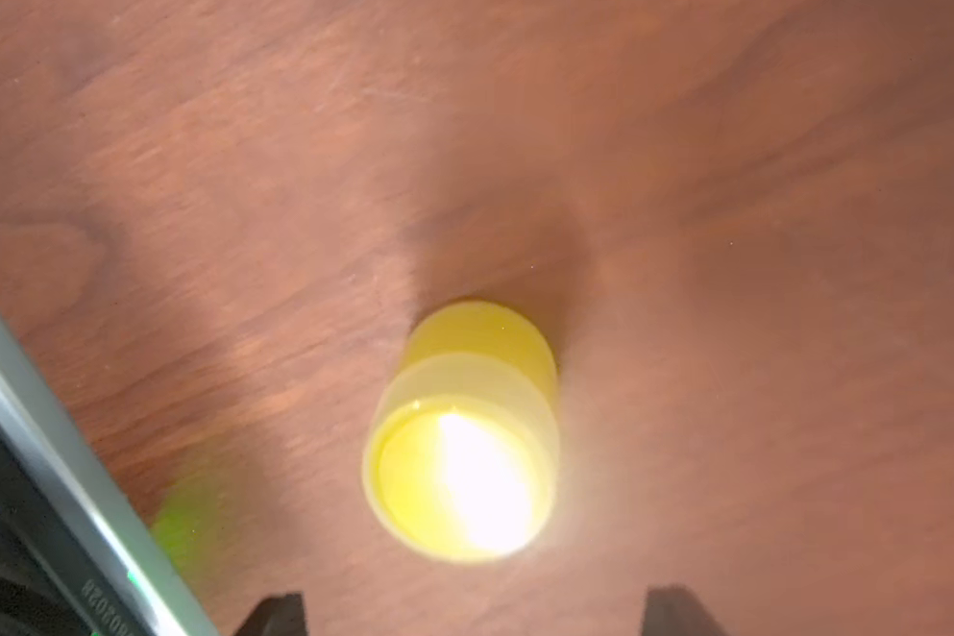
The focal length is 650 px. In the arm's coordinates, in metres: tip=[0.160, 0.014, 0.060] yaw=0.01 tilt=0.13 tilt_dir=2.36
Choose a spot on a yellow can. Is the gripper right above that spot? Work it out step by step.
Yellow can: at (464, 442)
Where the gripper would land: (491, 522)
Offset right in the picture ≈ -0.005 m
Offset up in the picture ≈ 0.014 m
Picture right, in the arm's axes = (cos(yaw), sin(yaw)) = (cos(0.01), sin(0.01)) = (1.000, 0.010)
Picture up, in the arm's axes = (-sin(yaw), cos(yaw)) = (-0.010, 1.000)
Move = offset right * picture right + offset up * picture up = -0.005 * (1.000, 0.010) + 0.014 * (-0.010, 1.000) = (-0.005, 0.014) m
Target = tip + move = (0.160, 0.014) + (-0.005, 0.014) = (0.155, 0.028) m
Length of the move = sqrt((-0.005)^2 + 0.014^2) = 0.015 m
Lined up (within 0.02 m)? 0.015 < 0.02, so yes
